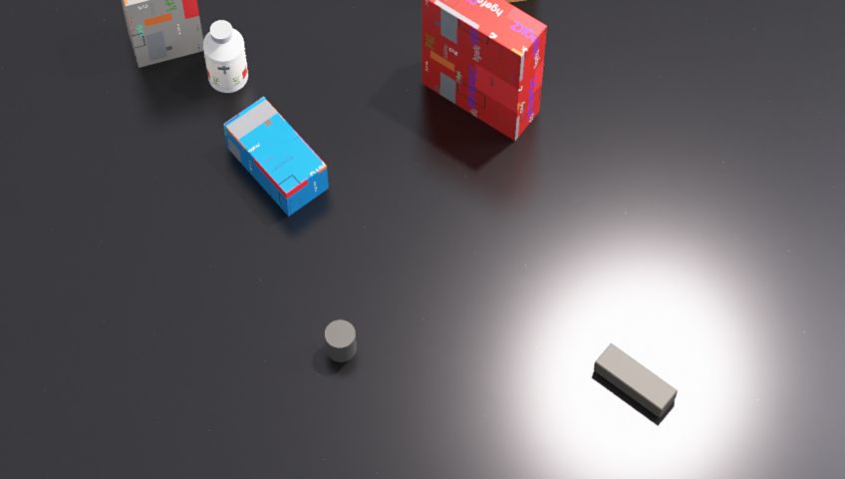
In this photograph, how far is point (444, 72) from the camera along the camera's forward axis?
2.943 metres

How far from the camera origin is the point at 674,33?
3051 millimetres

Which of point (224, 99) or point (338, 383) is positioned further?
point (224, 99)

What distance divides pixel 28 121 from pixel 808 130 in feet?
3.556

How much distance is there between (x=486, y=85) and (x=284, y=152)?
0.287 metres

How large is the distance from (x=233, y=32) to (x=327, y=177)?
239 millimetres

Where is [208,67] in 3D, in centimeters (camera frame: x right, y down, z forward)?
(-29.6, -23.8, 296.7)

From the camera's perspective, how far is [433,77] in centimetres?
297.5

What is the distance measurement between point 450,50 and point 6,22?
658 millimetres

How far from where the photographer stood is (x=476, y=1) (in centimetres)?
281.6

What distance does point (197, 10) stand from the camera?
294.7 cm

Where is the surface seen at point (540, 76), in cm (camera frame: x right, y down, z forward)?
(16.0, -22.0, 290.1)

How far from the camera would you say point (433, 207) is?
2.922m

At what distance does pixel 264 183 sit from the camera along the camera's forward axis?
9.564 feet

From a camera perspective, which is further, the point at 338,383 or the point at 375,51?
the point at 375,51

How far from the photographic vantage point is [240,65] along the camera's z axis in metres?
2.963
